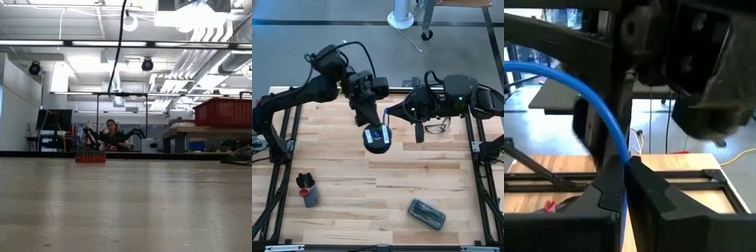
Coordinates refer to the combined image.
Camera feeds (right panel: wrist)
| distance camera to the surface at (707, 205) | 69.9 centimeters |
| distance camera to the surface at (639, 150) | 219.8 centimeters |
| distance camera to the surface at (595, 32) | 13.2 centimeters |
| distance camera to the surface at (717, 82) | 9.9 centimeters |
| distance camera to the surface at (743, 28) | 8.9 centimeters |
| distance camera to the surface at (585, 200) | 6.2 centimeters |
